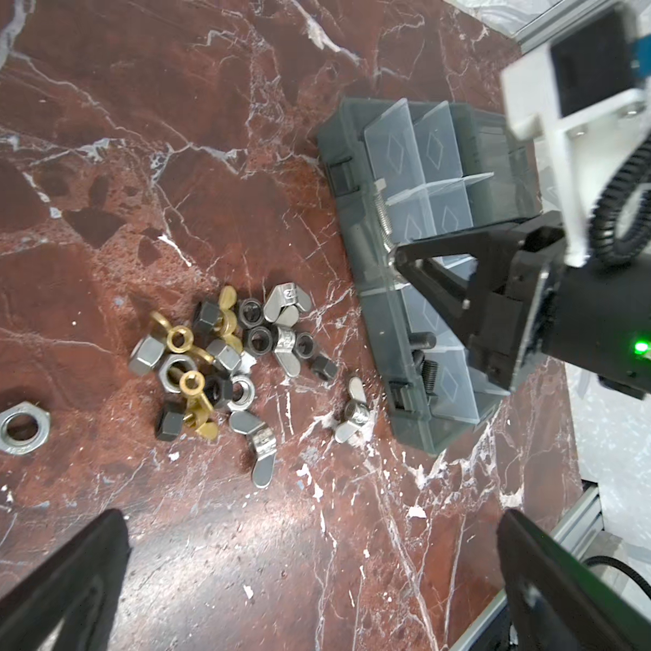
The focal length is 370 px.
Question for the scene: gripper goes 220 millimetres ahead in its facing direction — is the black nut at (172,419) still beyond it? Write 1 for yes and 0 for no.
0
Question for the scene: gripper goes 300 millimetres ahead in its facing direction — is the grey hex nut at (150,349) still beyond it? Write 1 for yes and 0 for no.
0
Question for the scene: gripper goes 46 millimetres ahead in its facing direction — is the large hex nut at (20,423) still beyond it? Write 1 for yes and 0 for no.
1
Question for the scene: gripper goes 300 millimetres ahead in its facing direction — is the dark grey organizer box at (425,428) still beyond it? Write 1 for yes and 0 for no.
0
From the wrist camera, does the black nut at (172,419) show up left or right of the gripper?
left
hmm, the grey hex nut at (150,349)... left of my hand or right?
left
